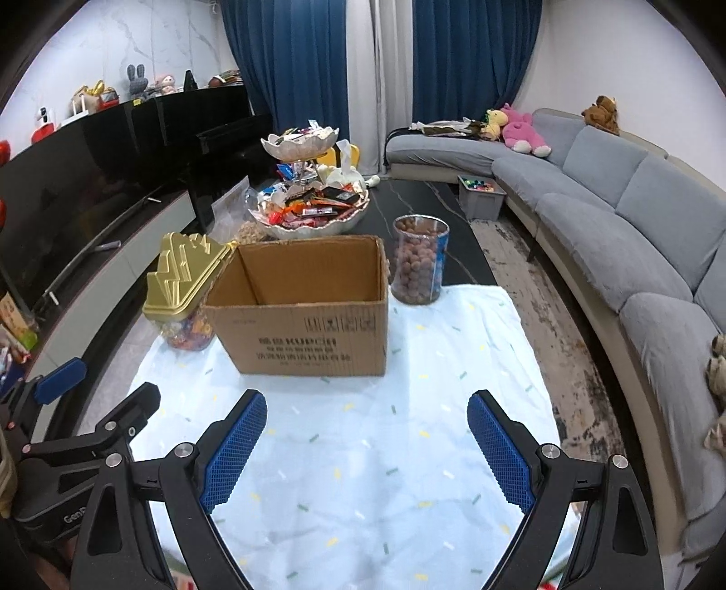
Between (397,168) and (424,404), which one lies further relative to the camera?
(397,168)

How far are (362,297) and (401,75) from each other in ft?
8.23

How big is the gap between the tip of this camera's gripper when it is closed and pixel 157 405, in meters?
0.13

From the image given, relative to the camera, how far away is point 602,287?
660mm

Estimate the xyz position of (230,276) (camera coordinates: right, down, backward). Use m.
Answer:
(-0.208, -0.055, -0.388)

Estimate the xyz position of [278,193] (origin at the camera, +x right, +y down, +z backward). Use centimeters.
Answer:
(-24.2, -32.4, -68.8)

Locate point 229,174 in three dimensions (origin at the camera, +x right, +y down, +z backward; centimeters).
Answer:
(-104.6, -105.2, -175.5)

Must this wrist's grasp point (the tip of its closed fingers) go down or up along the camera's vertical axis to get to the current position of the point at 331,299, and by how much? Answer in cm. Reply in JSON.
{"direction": "up", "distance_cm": 5.9}

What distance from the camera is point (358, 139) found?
2186 millimetres

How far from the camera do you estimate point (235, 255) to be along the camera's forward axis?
40.1 cm

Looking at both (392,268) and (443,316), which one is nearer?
(443,316)

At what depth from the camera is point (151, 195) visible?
1302 mm

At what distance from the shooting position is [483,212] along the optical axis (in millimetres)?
1597

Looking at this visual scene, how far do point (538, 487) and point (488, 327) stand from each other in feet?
1.41

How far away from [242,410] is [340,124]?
2.61 m

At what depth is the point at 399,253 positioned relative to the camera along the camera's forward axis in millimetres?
470

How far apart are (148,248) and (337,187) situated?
1171 millimetres

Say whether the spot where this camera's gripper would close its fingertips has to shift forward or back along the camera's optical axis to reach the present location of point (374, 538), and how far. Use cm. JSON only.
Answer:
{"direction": "forward", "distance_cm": 11.1}

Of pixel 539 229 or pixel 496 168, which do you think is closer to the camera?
pixel 539 229

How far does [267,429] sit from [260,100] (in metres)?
2.90

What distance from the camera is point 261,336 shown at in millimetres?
340

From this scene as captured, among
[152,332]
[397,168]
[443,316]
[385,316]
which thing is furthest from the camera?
[397,168]

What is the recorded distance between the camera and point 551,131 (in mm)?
1549

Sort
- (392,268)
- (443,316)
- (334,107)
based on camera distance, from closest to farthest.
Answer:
(443,316), (392,268), (334,107)

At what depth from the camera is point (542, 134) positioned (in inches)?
64.42

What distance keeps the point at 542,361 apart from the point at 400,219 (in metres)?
0.77

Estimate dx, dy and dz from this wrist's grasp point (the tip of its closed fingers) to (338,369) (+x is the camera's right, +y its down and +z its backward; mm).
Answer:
(-41, 44, -261)
